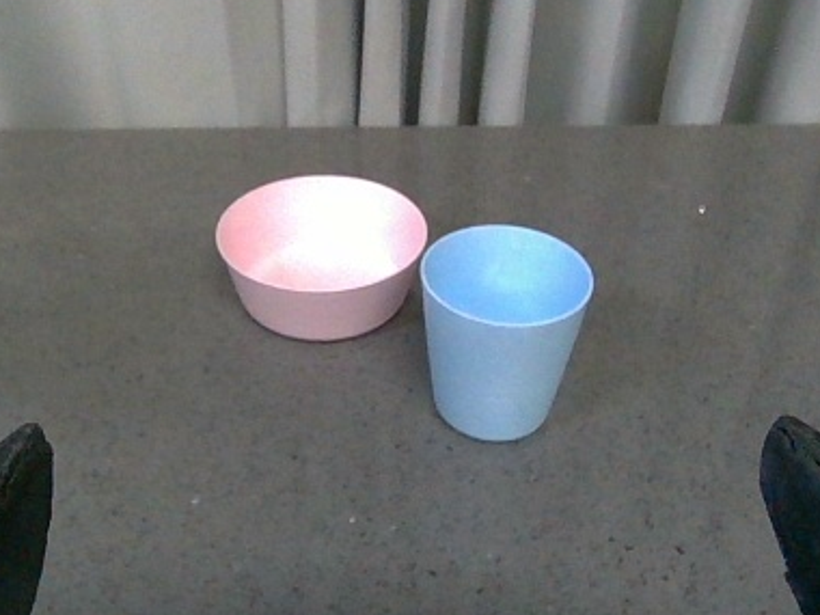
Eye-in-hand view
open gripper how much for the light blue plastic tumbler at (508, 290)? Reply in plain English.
Something like 6.6cm.
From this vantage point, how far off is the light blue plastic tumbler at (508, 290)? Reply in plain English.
It's 42.8cm away.
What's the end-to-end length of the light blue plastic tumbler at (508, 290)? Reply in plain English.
Roughly 10.4cm.
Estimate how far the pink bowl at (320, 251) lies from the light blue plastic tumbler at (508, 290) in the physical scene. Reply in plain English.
About 14.9cm apart.
